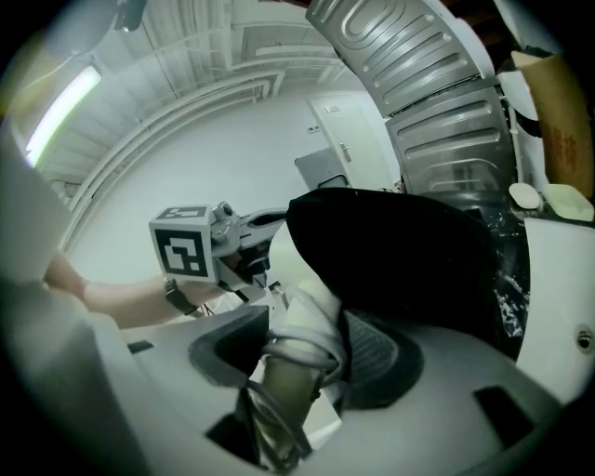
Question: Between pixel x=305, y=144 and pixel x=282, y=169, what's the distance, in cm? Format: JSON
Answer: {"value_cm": 54.1}

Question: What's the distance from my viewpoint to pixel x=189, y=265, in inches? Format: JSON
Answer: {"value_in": 4.7}

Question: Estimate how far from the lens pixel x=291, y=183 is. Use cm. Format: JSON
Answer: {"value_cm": 184.9}

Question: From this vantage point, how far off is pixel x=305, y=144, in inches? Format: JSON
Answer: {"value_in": 72.1}

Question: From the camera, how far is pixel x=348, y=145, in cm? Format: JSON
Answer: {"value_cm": 205.3}

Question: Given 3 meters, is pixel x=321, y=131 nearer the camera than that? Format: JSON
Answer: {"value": true}

